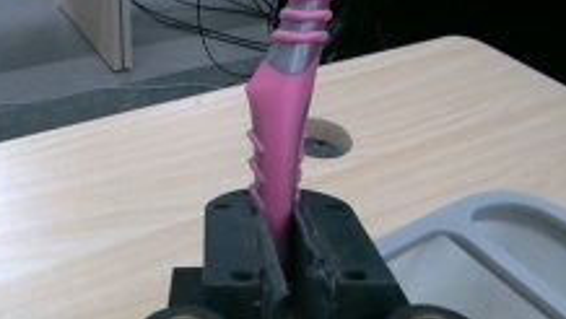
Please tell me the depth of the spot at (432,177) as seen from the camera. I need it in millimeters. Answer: It's about 398 mm away.
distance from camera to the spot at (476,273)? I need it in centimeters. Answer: 17.7 cm from the camera.
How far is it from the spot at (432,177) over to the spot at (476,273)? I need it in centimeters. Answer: Close to 22.6 cm.
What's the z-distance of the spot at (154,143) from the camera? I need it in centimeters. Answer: I'd estimate 38.2 cm.
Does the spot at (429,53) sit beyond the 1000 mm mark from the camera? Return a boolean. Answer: false
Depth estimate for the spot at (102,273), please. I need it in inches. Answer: Its depth is about 11.1 in.
